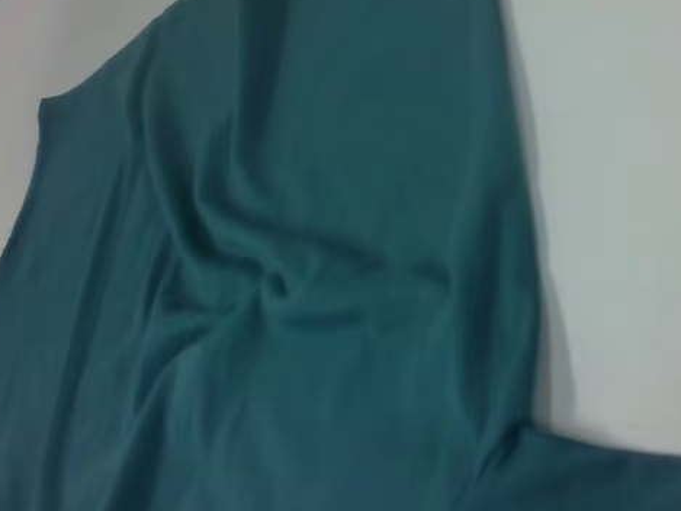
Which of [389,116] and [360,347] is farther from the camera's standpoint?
[389,116]

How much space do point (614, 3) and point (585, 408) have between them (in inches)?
6.19

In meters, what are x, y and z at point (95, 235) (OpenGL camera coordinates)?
(-0.164, 0.013, -0.593)

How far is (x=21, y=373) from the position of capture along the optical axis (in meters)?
0.58

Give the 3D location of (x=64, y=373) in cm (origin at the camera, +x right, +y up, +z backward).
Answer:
(-16.4, -7.0, -53.0)

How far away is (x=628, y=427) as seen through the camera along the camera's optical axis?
0.25 meters

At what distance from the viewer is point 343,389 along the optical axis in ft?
1.10

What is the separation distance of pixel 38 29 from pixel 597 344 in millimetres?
884

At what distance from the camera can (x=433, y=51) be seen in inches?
15.62

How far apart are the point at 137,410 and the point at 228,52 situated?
0.818 ft

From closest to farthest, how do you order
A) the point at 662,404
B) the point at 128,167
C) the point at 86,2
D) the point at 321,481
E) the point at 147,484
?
1. the point at 662,404
2. the point at 321,481
3. the point at 147,484
4. the point at 128,167
5. the point at 86,2

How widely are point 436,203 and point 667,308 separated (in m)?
0.11

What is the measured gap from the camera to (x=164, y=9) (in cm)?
69.8

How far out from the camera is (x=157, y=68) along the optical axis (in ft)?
2.14

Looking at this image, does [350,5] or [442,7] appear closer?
[442,7]

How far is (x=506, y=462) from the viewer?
0.876 feet

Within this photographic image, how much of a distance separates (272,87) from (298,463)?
24.3cm

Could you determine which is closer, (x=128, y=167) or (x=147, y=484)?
(x=147, y=484)

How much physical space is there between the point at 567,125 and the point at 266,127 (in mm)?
209

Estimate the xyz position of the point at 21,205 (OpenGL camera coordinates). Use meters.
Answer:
(-0.273, 0.043, -0.761)

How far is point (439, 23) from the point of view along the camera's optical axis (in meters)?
0.40

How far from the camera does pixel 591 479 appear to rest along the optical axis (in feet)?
0.81

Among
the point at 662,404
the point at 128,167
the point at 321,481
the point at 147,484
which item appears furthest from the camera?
the point at 128,167
